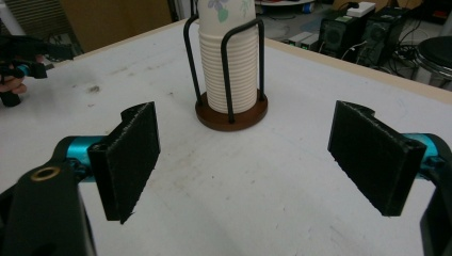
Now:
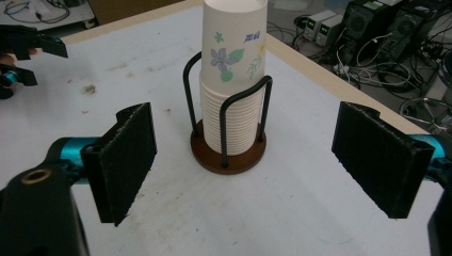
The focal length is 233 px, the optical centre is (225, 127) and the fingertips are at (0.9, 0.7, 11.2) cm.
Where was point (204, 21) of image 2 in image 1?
out of view
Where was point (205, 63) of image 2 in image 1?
[202, 9]
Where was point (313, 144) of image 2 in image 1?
[313, 99]
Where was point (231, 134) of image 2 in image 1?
[234, 85]
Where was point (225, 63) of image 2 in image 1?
[220, 1]
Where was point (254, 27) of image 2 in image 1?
out of view
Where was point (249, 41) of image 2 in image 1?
out of view
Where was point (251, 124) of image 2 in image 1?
[251, 72]
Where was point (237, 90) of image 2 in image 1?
[233, 29]
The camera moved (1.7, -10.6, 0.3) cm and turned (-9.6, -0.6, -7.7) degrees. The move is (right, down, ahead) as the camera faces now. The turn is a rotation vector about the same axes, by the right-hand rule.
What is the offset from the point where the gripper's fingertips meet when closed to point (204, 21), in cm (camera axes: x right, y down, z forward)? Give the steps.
Match in image 1: out of view, so can't triangulate
Depth ≈ 19.7 cm
Right of the camera = (x - centre x) * depth / focal length = (204 - 225) * 19.7 / 233 = -1.8 cm
Down from the camera = (y - centre y) * depth / focal length = (21 - 127) * 19.7 / 233 = -9.0 cm
From the fingertips = (right, down, depth) - fingertips = (-1.8, -9.0, 19.7) - (0.9, 0.7, 11.2) = (-2.7, -9.7, 8.5) cm
Between the fingers? no
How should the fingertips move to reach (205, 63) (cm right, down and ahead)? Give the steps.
Match in image 1: (202, 9)
Lens distortion: small
Corrected for the turn = (202, 9) rotated by (9.6, 0.6, 7.7) degrees = (223, -47)
Shift in y = -47 - 63 = -110 px
Pixels from centre = -47 - 127 = -174 px
Depth = (focal length * move down - pixels from centre * move ahead) / shift = (233 * (-10.6) - (-174) * 0.3) / (-110) = (-2469.8 - (-52.2)) / (-110) = -2417.6 / (-110) = 22.0 cm
Right of the camera = (x - centre x) * depth / focal length = (205 - 225) * 22.0 / 233 = -1.9 cm
Down from the camera = (y - centre y) * depth / focal length = (63 - 127) * 22.0 / 233 = -6.0 cm
From the fingertips = (right, down, depth) - fingertips = (-1.9, -6.0, 22.0) - (0.9, 0.7, 11.2) = (-2.8, -6.7, 10.8) cm
Between the fingers? no
